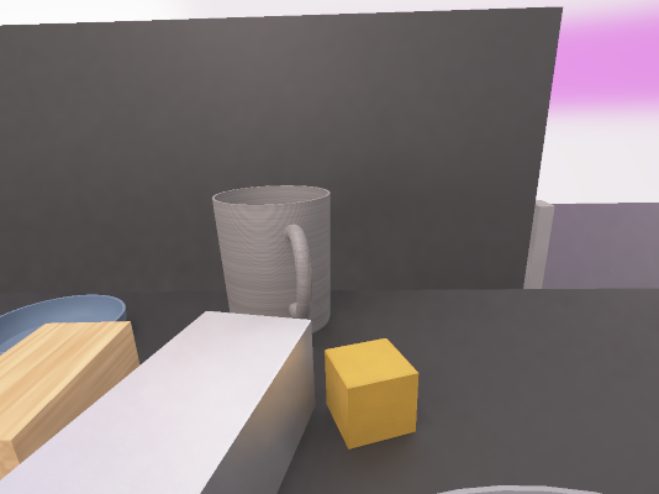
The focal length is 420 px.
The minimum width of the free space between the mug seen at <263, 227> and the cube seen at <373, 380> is 2 inches.
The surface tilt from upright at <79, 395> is 0 degrees.
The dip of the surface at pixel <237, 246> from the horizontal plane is 88 degrees.
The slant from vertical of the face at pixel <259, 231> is 2 degrees.
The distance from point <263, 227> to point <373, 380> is 5 inches.
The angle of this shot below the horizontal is 16 degrees.
